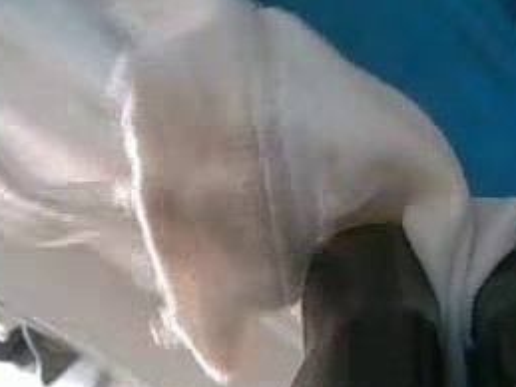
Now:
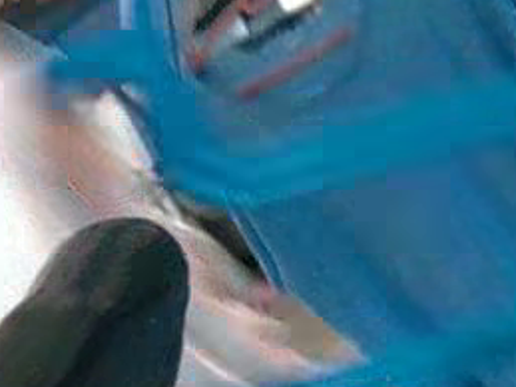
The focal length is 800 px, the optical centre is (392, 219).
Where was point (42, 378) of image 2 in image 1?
on the gripper
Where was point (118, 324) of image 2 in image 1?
on the gripper
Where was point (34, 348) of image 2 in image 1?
on the gripper
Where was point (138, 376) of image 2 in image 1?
on the gripper
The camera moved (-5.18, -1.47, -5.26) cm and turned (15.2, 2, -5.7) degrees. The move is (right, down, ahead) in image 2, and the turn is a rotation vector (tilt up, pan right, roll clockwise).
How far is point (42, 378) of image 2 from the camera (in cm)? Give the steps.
In image 1: it moves with the camera, so can't triangulate
Depth by eye ≈ 6.7 cm
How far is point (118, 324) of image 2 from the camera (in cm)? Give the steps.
In image 1: it moves with the camera, so can't triangulate
Depth by eye ≈ 7.8 cm
